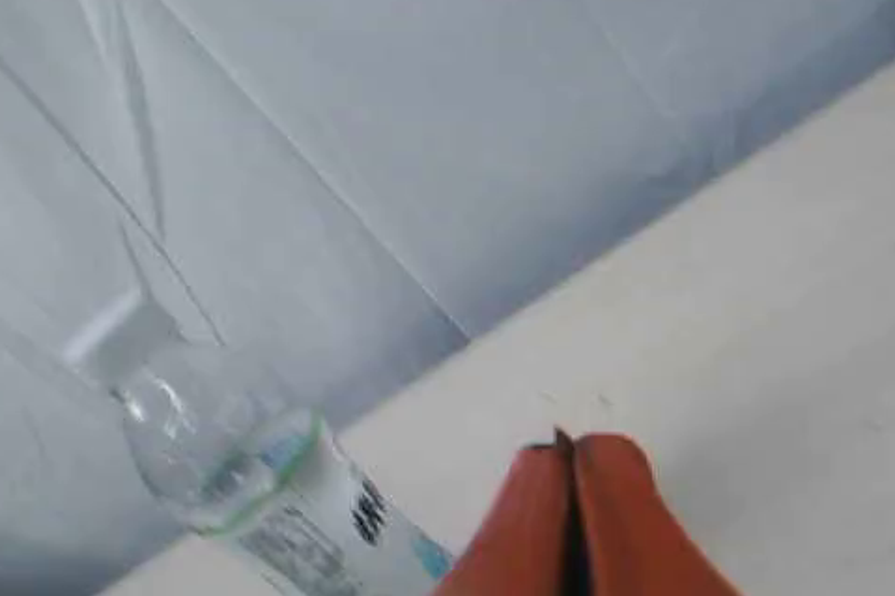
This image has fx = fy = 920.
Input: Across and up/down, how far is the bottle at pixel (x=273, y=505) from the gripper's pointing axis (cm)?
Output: Go 12 cm to the left and 15 cm down.
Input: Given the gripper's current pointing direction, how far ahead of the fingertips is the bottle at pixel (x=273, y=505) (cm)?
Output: About 22 cm, forward only.
